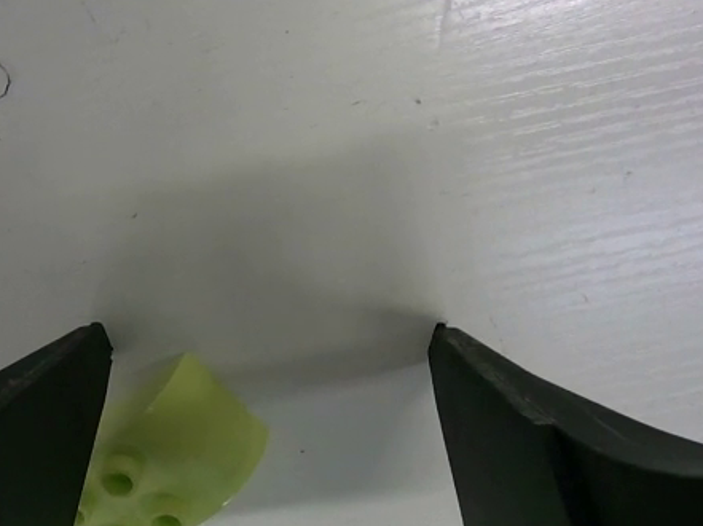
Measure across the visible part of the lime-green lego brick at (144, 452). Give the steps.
Real span: about 3.2 cm
Edge pixels: (109, 417), (208, 517)
Apparent span = sqrt((208 - 109)^2 + (517 - 417)^2) = 141 px
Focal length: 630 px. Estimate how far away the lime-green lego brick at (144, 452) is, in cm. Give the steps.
Depth = focal length * real span / apparent span = 630 * 3.2 / 141 = 14.3 cm
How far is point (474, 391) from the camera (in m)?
0.114
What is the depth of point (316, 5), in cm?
12.1
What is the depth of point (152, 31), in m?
0.123
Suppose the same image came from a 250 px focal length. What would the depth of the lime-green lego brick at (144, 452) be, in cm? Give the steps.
Depth = focal length * real span / apparent span = 250 * 3.2 / 141 = 5.7 cm
